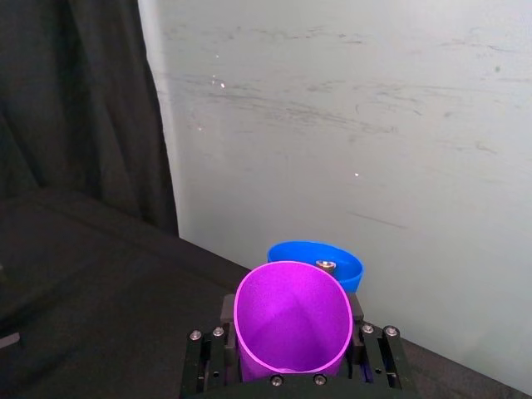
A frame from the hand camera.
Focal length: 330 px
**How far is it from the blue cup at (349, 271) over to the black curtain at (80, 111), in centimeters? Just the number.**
70.7

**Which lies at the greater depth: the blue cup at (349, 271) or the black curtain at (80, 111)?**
black curtain

